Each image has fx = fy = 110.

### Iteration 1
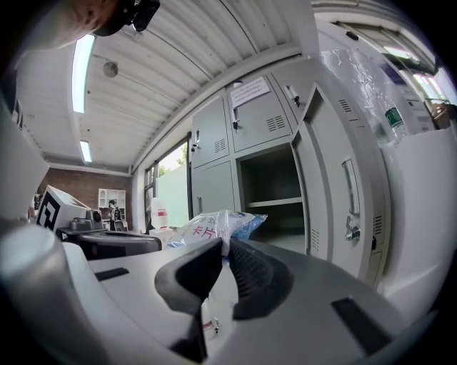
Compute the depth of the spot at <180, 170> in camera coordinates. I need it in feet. 7.0 ft
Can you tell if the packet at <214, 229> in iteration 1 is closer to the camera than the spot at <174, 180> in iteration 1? Yep

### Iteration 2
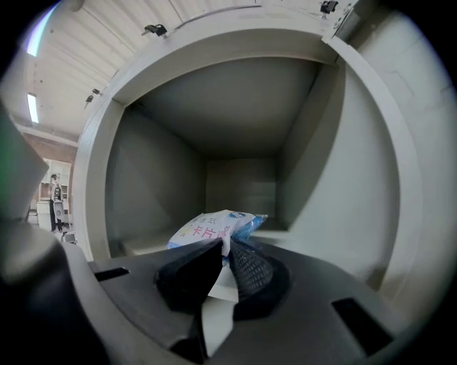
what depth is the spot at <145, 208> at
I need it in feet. 0.6 ft
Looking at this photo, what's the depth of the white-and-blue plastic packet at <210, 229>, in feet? 0.4 ft

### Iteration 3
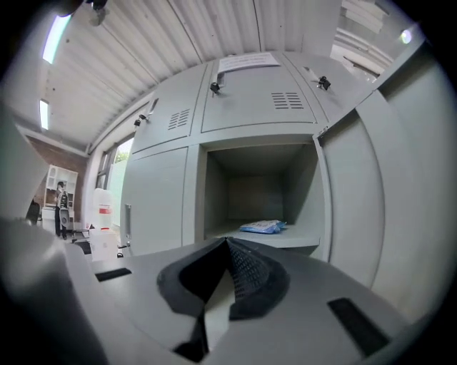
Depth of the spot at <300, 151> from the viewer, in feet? 1.0 ft
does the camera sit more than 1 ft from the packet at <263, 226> Nope
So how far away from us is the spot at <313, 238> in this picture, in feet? 0.6 ft
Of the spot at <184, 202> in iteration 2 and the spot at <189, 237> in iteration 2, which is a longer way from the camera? The spot at <184, 202> in iteration 2
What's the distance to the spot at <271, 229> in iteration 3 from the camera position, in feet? 0.8 ft
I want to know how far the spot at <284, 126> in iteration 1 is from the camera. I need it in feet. 1.2 ft
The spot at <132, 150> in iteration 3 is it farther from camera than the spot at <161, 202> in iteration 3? Yep
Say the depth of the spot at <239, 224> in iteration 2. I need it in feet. 0.4 ft
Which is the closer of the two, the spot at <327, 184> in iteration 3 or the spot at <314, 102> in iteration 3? The spot at <327, 184> in iteration 3
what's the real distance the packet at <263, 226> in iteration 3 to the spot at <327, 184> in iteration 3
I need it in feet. 0.6 ft
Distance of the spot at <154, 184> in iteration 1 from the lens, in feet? 9.0 ft
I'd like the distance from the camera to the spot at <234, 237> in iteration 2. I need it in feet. 0.4 ft
